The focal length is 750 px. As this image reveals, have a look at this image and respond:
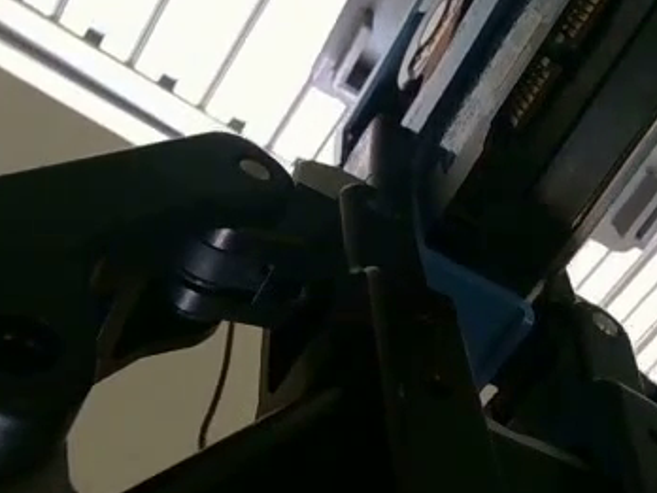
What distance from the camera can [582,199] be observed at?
12.4 centimetres

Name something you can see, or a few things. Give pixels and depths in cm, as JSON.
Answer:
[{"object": "disk", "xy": [580, 27], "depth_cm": 12.0}]

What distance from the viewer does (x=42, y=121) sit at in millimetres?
425

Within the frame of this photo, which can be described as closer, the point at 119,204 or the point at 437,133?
the point at 119,204

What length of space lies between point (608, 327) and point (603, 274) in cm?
32.7

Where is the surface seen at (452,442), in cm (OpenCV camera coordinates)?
(1.3, 2.0, 7.7)

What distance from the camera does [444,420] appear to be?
0.08 metres

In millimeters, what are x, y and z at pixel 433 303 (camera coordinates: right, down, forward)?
(14, 8, 99)

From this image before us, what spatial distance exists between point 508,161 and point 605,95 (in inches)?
0.77

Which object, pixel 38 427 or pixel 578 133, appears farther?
pixel 578 133

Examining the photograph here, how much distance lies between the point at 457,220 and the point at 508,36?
38 millimetres

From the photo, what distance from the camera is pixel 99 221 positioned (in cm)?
9.1

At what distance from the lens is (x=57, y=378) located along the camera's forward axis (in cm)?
7.2

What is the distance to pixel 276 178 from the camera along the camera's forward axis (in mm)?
114

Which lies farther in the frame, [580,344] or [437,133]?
[437,133]

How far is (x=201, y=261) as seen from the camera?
10.6cm

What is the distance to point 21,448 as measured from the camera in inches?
2.72

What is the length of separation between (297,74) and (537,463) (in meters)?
0.33
